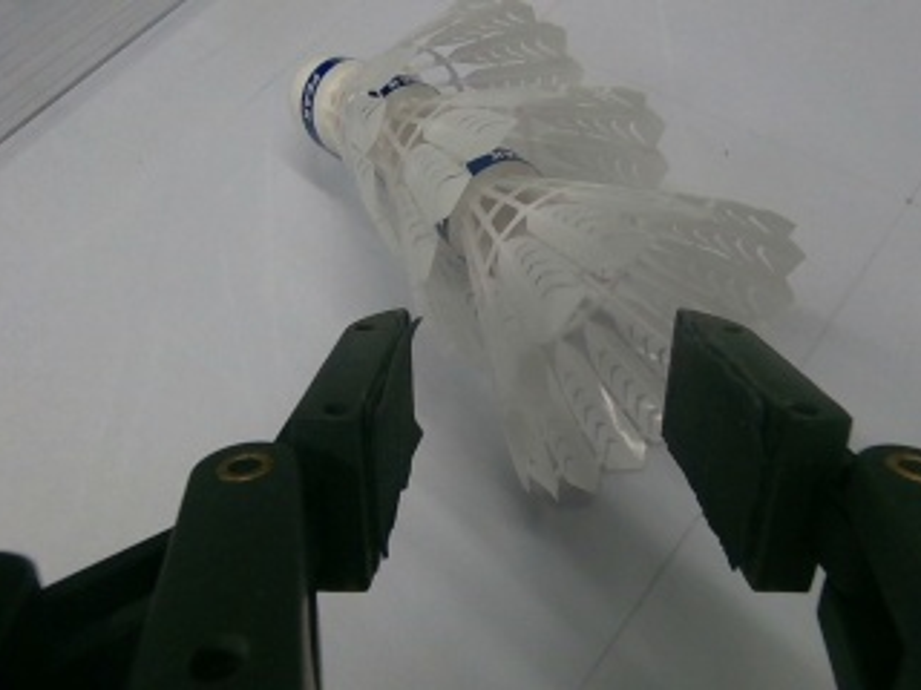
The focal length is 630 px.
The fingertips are 3.1 centimetres off the table.
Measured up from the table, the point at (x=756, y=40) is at 0.0 centimetres.
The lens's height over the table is 13.5 centimetres.
